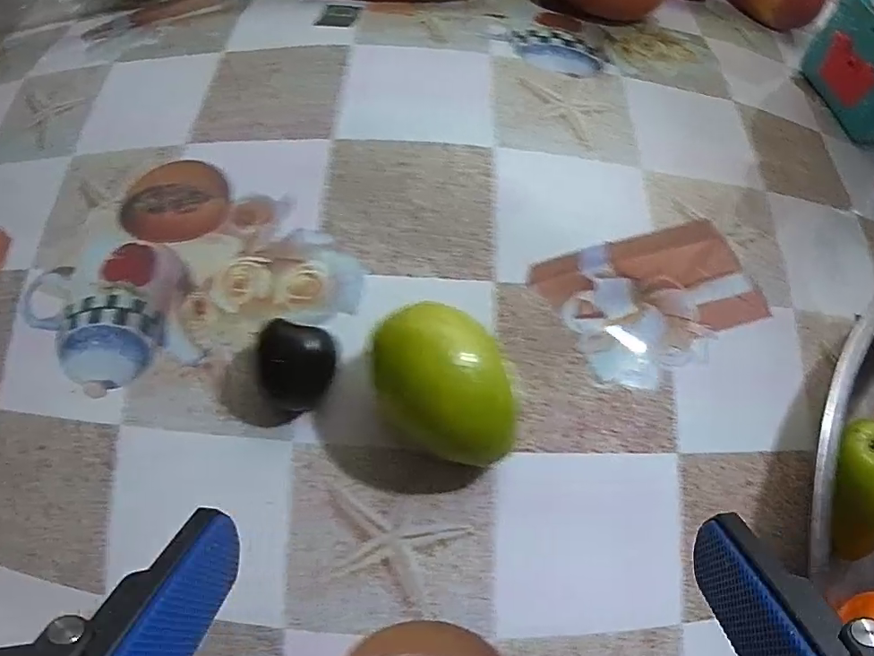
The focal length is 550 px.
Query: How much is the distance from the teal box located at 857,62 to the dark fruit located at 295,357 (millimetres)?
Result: I'd say 342 mm.
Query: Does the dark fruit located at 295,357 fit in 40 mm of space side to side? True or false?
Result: True.
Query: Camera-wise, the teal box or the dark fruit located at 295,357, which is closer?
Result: That's the dark fruit.
